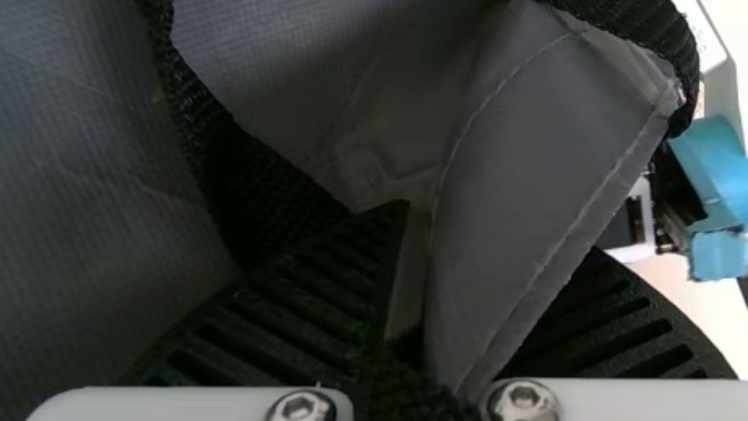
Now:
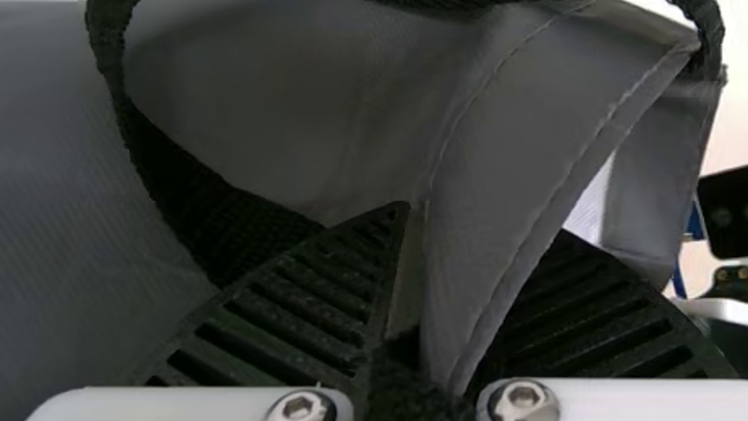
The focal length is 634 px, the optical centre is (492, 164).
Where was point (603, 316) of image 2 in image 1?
on the gripper
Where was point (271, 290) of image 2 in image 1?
on the gripper
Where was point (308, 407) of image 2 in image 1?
on the gripper
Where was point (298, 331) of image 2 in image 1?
on the gripper
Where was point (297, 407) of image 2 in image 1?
on the gripper
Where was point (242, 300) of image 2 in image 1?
on the gripper
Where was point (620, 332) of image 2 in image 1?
on the gripper
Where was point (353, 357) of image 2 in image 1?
on the gripper
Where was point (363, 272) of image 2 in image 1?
on the gripper
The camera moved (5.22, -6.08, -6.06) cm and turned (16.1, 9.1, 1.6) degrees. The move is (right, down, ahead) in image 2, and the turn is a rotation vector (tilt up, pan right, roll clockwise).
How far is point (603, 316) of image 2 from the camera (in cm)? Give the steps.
Match in image 1: it moves with the camera, so can't triangulate
Estimated depth ≈ 9.5 cm
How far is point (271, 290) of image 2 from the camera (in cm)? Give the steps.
Match in image 1: it moves with the camera, so can't triangulate
Estimated depth ≈ 9.5 cm
